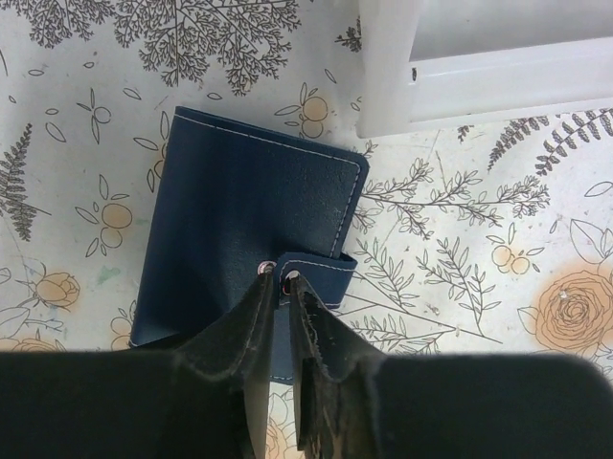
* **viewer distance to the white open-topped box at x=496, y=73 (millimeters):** 129
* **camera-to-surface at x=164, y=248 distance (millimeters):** 159
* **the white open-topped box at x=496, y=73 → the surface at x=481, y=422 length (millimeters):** 125
